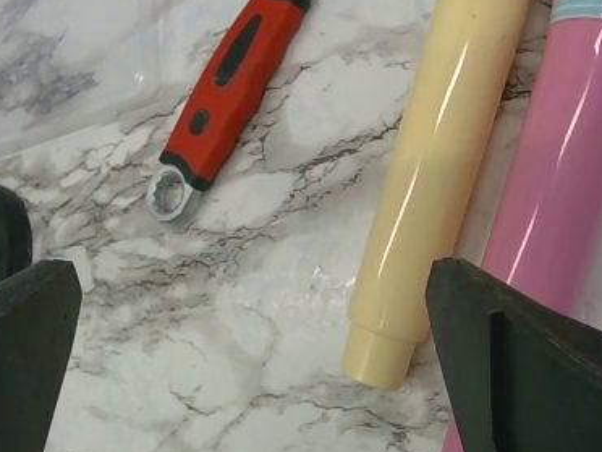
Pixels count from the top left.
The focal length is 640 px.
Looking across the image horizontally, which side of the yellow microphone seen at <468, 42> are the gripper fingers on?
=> Left
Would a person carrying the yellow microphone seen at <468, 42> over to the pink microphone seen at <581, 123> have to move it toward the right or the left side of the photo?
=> Right
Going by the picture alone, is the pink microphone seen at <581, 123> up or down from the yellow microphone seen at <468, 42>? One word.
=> Down
